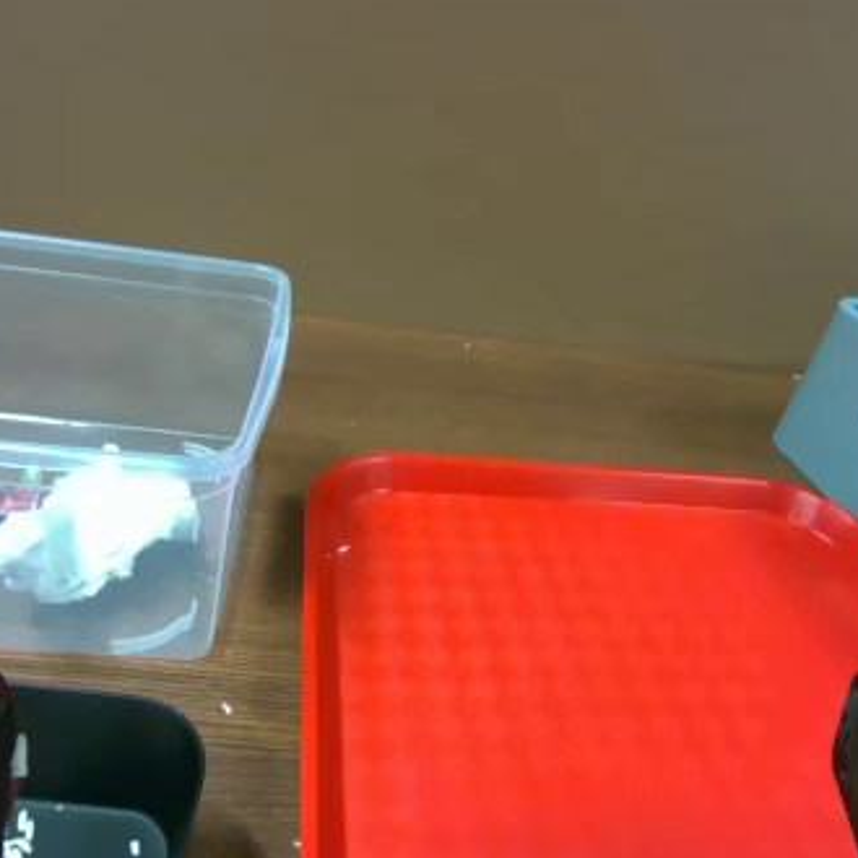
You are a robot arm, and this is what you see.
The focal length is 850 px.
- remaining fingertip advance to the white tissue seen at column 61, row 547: 6.1 inches
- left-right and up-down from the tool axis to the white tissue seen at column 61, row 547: left by 4.8 inches, down by 3.4 inches
